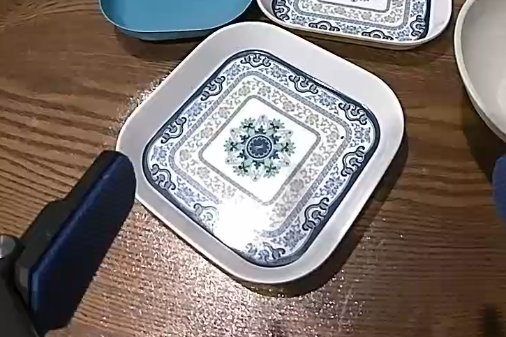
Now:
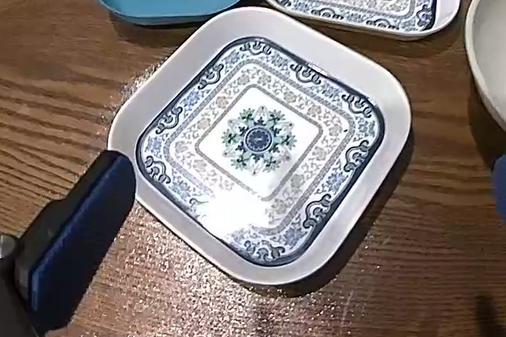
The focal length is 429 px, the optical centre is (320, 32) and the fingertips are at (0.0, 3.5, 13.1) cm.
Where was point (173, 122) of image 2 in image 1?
[177, 132]
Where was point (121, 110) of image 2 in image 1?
[128, 121]
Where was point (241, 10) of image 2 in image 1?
[242, 24]
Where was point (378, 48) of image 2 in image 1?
[373, 58]
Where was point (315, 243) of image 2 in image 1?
[314, 244]
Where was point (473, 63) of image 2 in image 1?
[462, 70]
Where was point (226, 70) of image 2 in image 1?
[227, 82]
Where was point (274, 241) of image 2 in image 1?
[275, 242]
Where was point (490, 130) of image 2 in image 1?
[482, 134]
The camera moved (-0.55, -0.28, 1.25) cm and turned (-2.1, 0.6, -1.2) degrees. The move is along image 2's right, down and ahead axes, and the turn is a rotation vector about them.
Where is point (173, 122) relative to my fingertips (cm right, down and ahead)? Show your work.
In image 1: (177, 132)
Lens distortion: too large to triangulate
Depth ≈ 25.1 cm
Right of the camera ≈ -9.1 cm
Down from the camera ≈ 5.6 cm
From the fingertips = (right, down, depth) − fingertips = (-9.1, 5.6, 25.1) − (0.0, 3.5, 13.1) = (-9.1, 2.1, 12.0) cm
If I closed now, would that point be between the fingertips? no
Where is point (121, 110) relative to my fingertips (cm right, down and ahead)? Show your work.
In image 1: (128, 121)
Lens distortion: too large to triangulate
Depth ≈ 23.7 cm
Right of the camera ≈ -12.0 cm
Down from the camera ≈ 4.7 cm
From the fingertips = (right, down, depth) − fingertips = (-12.0, 4.7, 23.7) − (0.0, 3.5, 13.1) = (-12.0, 1.2, 10.6) cm
If I closed now, would that point be between the fingertips? no
